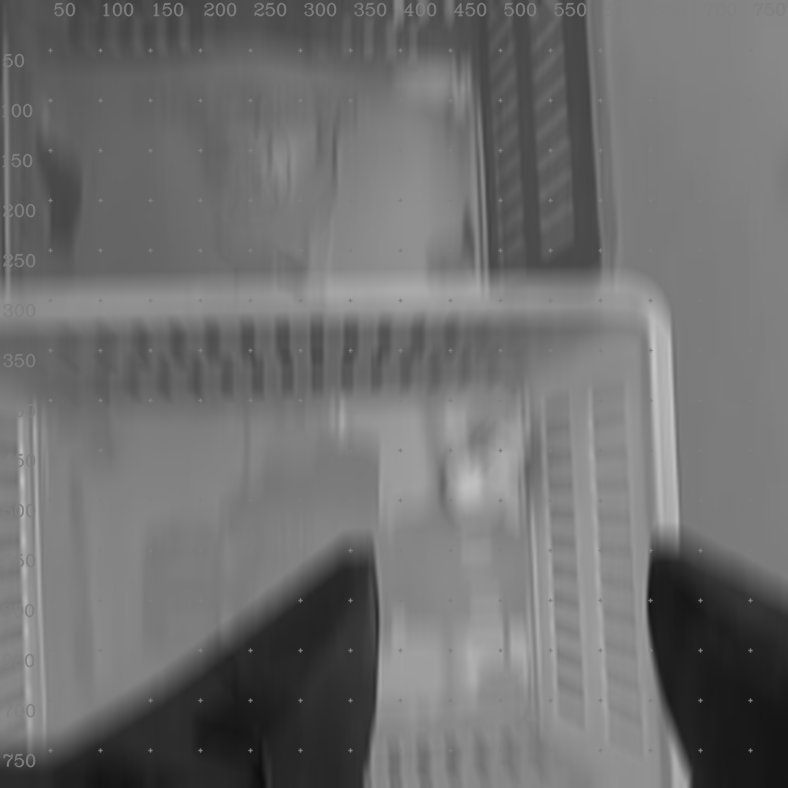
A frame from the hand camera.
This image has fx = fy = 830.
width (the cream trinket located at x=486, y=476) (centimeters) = 1.7
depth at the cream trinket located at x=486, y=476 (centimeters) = 20.1
